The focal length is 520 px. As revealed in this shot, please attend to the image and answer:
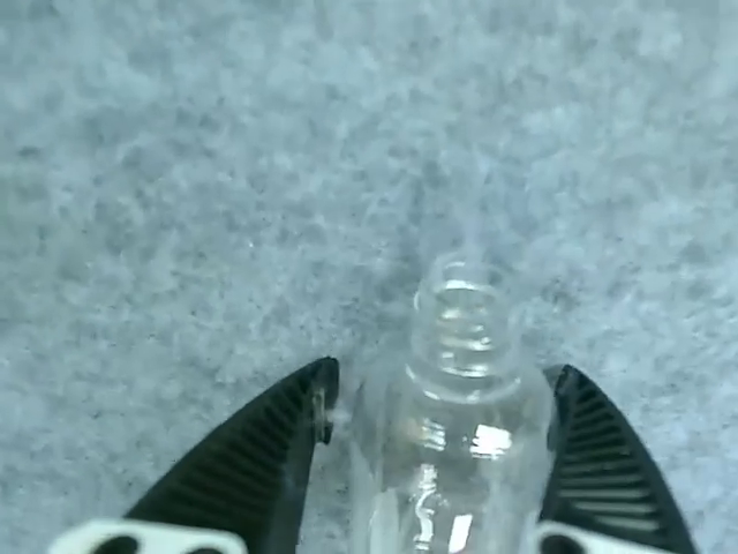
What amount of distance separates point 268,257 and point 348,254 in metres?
0.018

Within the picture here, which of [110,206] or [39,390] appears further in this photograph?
[39,390]

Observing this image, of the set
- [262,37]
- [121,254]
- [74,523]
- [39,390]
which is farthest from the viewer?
[74,523]

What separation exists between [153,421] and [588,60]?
0.437 feet

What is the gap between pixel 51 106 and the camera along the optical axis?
0.101m

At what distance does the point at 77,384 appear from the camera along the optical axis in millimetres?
136

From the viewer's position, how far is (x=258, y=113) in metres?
0.099

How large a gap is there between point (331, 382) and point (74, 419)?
79mm

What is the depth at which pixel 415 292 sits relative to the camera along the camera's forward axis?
0.374ft

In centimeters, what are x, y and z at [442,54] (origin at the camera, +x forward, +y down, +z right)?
(9.1, -3.9, 1.1)

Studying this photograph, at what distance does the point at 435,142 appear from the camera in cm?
9.8

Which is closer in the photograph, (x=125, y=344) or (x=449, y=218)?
(x=449, y=218)

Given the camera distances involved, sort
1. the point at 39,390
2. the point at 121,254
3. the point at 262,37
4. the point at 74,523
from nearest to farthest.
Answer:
the point at 262,37 → the point at 121,254 → the point at 39,390 → the point at 74,523

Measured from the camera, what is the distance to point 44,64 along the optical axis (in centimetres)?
9.7

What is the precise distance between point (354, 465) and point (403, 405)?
0.081 feet

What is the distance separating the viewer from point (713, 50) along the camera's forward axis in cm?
8.8

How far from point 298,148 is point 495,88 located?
0.038 m

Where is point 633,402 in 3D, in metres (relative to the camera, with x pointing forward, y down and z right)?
(0.123, 0.029, 0.059)

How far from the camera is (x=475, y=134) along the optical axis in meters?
0.097

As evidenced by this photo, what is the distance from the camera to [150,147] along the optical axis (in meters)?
0.103

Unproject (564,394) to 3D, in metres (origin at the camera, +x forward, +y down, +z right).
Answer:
(0.110, 0.024, 0.038)

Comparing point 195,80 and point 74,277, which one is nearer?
point 195,80

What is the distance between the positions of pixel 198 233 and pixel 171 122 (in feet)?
0.076
